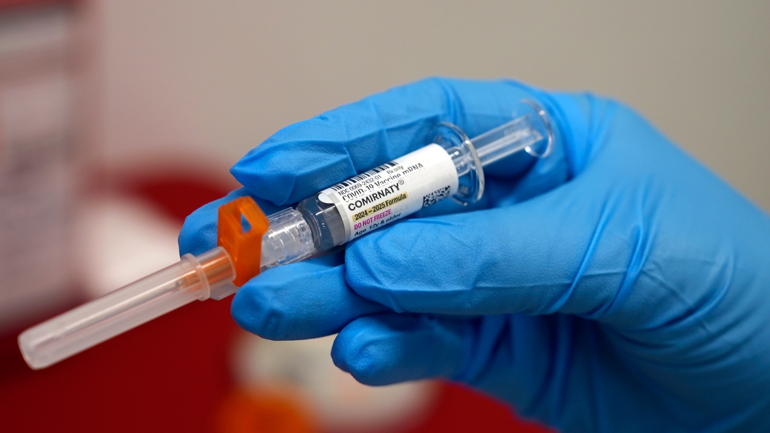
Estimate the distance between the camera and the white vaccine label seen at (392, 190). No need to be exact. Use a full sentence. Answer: From the viewpoint of this photo, the white vaccine label seen at (392, 190) is 6 inches away.
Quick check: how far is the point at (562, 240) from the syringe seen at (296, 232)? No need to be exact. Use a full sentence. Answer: In the real scene, the point at (562, 240) and the syringe seen at (296, 232) are separated by 2 inches, point to point.
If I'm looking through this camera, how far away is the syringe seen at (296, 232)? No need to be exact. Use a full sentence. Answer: The range from the camera to the syringe seen at (296, 232) is 6 inches.
